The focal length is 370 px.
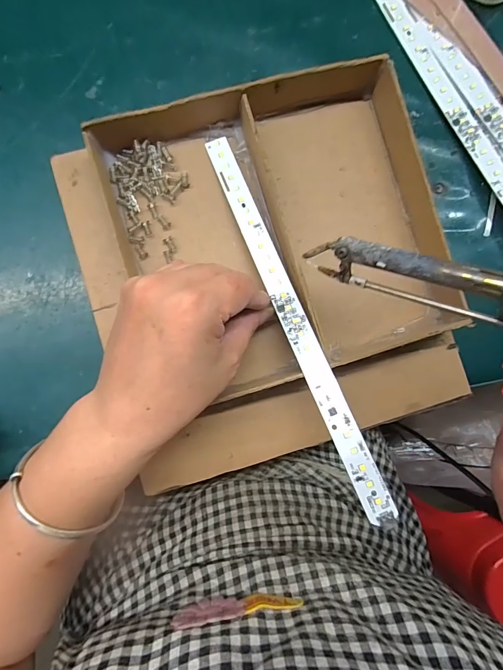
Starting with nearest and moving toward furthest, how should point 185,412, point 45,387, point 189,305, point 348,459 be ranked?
point 189,305, point 185,412, point 348,459, point 45,387

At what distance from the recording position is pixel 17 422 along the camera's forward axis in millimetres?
259

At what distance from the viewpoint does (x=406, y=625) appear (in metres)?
0.20

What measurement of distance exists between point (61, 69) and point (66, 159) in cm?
7.5

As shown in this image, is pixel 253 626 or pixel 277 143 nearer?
pixel 253 626

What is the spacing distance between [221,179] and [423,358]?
207 millimetres

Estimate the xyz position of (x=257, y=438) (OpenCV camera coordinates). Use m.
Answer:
(0.005, 0.076, 0.268)

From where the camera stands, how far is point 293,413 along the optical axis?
267mm

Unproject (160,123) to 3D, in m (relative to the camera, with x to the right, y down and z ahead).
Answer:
(-0.066, -0.154, 0.267)

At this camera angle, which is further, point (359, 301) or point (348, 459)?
point (359, 301)

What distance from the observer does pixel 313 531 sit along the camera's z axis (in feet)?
0.96

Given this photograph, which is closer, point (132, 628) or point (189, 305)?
point (189, 305)

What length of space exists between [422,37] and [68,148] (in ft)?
0.99

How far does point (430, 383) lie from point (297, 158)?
0.20 meters

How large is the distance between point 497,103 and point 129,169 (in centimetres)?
29.8

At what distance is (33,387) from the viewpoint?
0.859 ft

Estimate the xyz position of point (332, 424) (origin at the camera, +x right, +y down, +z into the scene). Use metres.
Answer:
(0.050, 0.056, 0.229)

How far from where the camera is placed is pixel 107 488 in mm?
197

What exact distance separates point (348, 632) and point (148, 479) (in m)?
0.15

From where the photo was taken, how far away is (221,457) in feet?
0.87

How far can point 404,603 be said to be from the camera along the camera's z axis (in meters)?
0.21

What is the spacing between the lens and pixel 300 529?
0.29 m

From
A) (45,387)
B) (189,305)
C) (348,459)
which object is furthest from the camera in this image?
(45,387)
